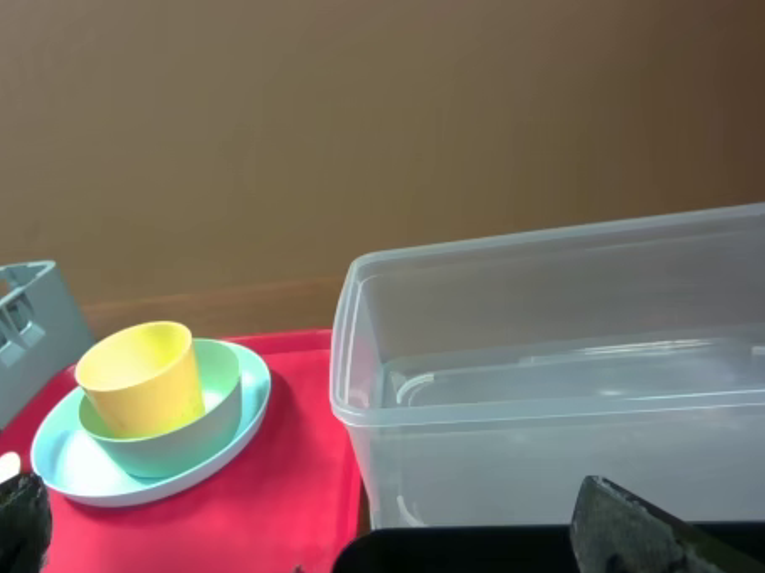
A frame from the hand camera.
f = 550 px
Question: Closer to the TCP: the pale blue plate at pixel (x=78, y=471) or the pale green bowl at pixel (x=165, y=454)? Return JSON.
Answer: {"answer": "pale green bowl"}

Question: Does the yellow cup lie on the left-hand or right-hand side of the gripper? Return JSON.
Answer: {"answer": "left"}

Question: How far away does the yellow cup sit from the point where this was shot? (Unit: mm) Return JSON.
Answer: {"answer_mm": 349}

